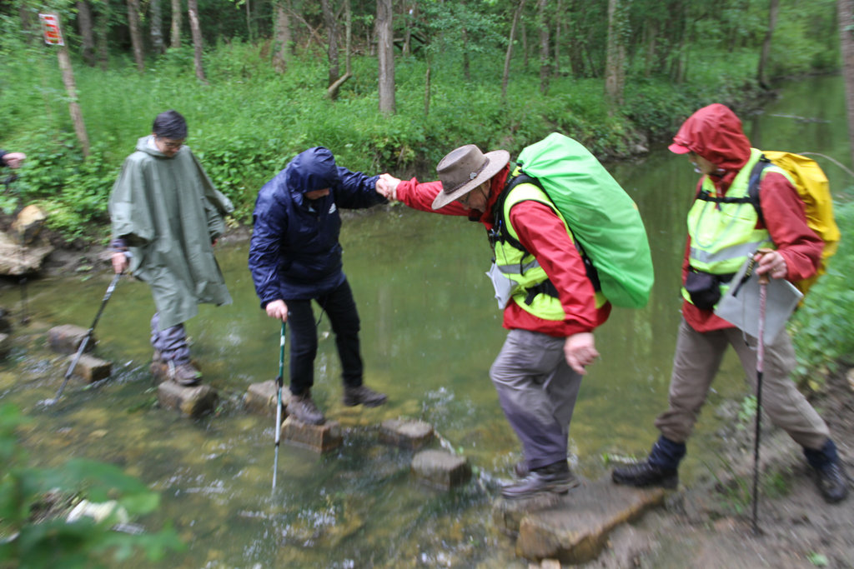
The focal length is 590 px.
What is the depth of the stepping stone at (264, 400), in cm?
456.2
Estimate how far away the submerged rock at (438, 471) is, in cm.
365.4
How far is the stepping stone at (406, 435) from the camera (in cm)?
410.5
